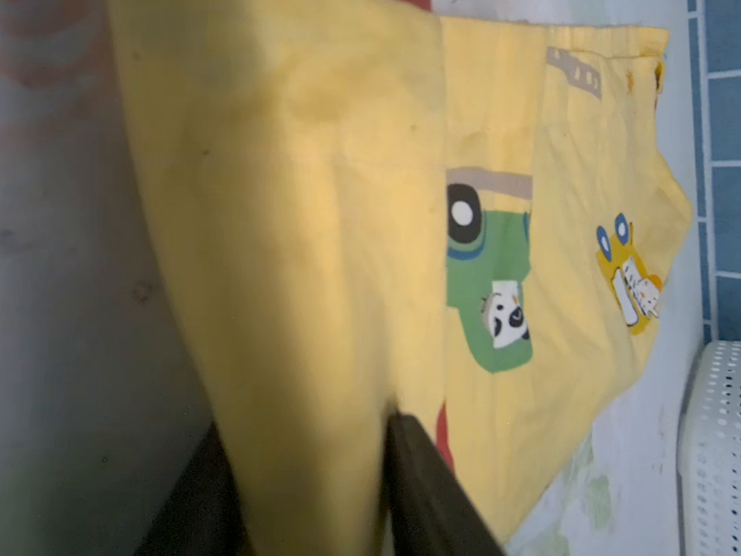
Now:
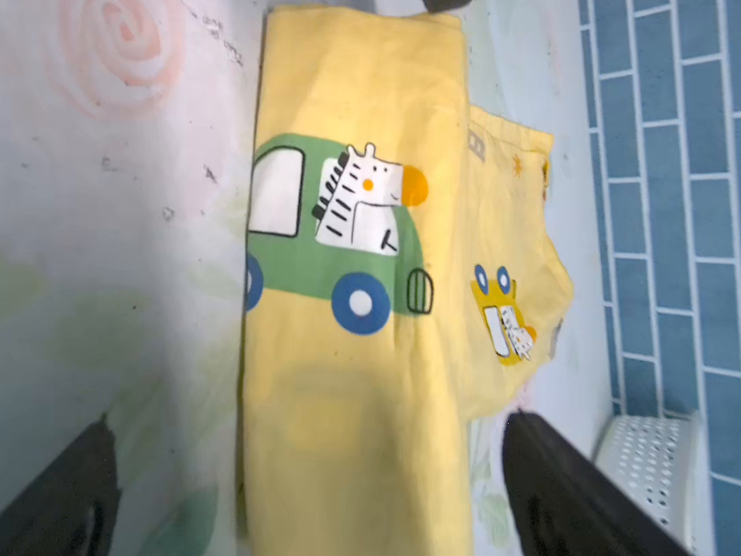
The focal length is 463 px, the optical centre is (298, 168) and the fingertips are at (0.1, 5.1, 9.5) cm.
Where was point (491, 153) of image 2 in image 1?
[607, 80]
